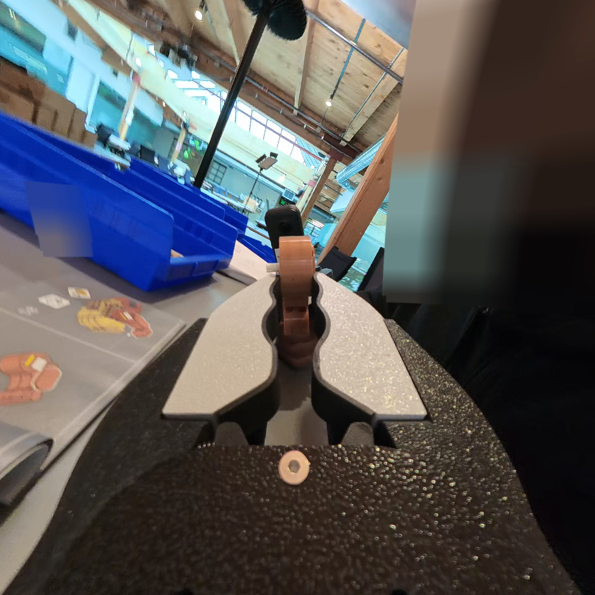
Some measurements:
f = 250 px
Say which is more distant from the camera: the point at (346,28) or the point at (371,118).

the point at (371,118)

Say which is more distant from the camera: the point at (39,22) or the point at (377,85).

the point at (39,22)

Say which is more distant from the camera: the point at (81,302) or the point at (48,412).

the point at (81,302)

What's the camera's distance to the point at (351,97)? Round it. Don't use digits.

four hundred twenty-three centimetres

